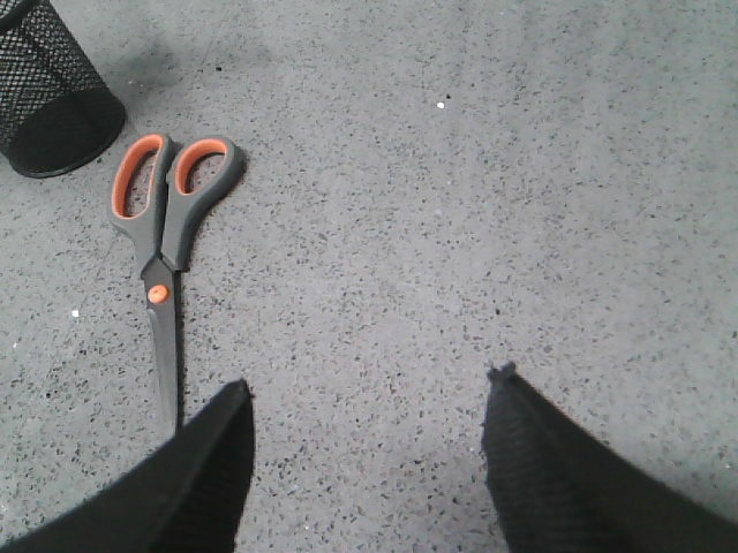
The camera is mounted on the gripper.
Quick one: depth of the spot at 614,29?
Approx. 35.3 cm.
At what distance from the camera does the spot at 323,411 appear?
Approx. 24.4 cm.
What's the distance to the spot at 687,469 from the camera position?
Approx. 20.7 cm.
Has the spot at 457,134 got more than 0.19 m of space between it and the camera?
Yes.
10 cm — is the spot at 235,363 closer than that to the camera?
No.
